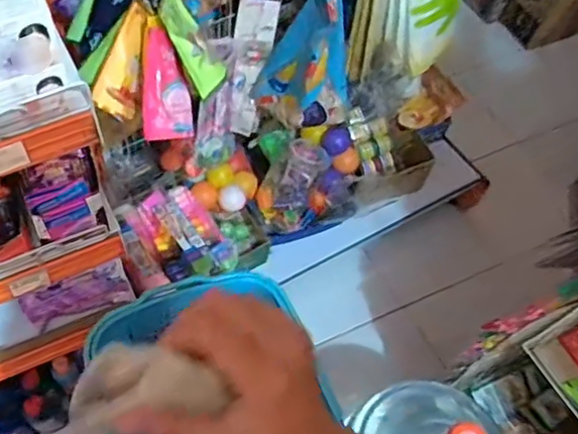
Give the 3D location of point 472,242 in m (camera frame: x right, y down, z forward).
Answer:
(0.531, 0.083, 1.915)

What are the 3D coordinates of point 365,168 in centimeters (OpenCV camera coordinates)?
(16.6, -11.2, 145.0)

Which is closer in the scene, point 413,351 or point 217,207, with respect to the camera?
point 217,207

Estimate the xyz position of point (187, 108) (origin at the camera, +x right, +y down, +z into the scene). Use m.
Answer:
(-0.137, -0.141, 0.767)

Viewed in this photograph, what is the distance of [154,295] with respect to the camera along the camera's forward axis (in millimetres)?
829

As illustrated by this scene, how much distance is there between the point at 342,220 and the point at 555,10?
4.103ft

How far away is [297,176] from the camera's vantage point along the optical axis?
138.9cm

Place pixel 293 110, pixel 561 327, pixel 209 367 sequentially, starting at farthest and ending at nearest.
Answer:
pixel 293 110, pixel 561 327, pixel 209 367

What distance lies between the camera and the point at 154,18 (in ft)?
2.31

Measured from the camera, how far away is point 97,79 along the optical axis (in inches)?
28.06

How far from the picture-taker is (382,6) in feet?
4.31

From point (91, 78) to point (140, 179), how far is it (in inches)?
22.82

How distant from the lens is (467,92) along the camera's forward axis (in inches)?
103.25

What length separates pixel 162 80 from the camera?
2.402 feet

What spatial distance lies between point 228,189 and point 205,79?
552 mm

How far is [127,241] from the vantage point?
3.839 ft

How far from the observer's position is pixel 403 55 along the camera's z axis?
139.0 centimetres

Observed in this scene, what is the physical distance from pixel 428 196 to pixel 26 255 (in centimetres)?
123.8

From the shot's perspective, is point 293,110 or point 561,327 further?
point 293,110

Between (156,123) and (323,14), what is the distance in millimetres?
473

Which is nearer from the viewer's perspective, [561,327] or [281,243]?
[561,327]

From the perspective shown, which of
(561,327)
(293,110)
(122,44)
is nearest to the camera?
(122,44)

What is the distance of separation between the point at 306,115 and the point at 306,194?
22.2 centimetres
